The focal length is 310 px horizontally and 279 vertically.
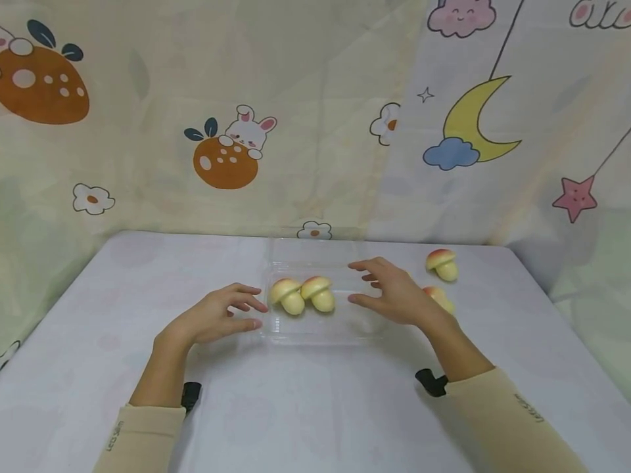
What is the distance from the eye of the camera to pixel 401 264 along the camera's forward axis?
2.379 feet

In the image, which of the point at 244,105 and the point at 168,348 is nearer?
the point at 168,348

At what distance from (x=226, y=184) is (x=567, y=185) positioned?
0.709 metres

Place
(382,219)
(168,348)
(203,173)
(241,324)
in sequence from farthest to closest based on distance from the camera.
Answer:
1. (382,219)
2. (203,173)
3. (241,324)
4. (168,348)

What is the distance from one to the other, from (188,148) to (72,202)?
274mm

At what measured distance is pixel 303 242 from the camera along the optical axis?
0.774m

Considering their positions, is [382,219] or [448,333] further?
[382,219]

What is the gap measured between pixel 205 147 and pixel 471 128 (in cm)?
50.8

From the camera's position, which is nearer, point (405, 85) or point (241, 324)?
point (241, 324)

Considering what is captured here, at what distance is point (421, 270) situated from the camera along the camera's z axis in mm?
718

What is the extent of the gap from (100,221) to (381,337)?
0.674 meters

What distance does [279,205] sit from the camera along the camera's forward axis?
0.714m

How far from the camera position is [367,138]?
24.20 inches

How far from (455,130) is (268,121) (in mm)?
356

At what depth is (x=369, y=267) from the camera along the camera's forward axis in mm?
503

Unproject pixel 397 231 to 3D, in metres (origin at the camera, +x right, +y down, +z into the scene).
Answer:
(0.204, -0.013, 0.783)

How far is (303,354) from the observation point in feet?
1.719

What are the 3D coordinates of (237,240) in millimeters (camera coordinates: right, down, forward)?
(-195, 11, 757)

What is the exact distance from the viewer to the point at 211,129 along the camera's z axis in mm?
562

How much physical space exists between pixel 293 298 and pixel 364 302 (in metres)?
0.154

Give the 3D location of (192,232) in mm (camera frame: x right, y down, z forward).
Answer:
(-310, -10, 752)

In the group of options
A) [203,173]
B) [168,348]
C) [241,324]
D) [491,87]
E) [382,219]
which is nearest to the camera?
[168,348]

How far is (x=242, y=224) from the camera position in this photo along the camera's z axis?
29.14 inches
